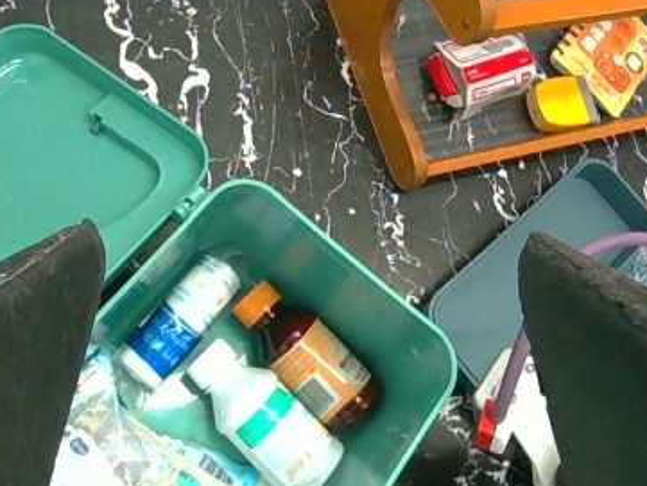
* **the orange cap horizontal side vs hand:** left
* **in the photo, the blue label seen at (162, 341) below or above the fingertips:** below
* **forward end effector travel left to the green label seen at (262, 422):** 58 millimetres
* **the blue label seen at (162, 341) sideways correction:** left by 88 millimetres
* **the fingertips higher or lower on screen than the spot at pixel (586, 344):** higher
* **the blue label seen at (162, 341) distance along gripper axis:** 100 millimetres
